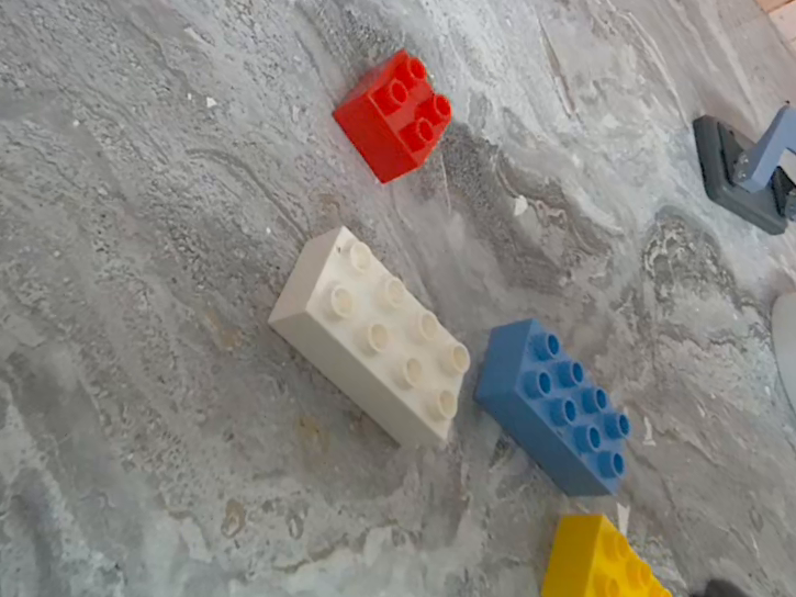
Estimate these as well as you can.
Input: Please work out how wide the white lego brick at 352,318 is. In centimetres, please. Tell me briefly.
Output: The white lego brick at 352,318 is approximately 3.5cm in width.
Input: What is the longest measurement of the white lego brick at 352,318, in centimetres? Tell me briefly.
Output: The length of the white lego brick at 352,318 is about 6.6cm.
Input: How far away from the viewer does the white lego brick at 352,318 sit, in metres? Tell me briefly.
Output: The white lego brick at 352,318 has a depth from the camera of 0.217m.
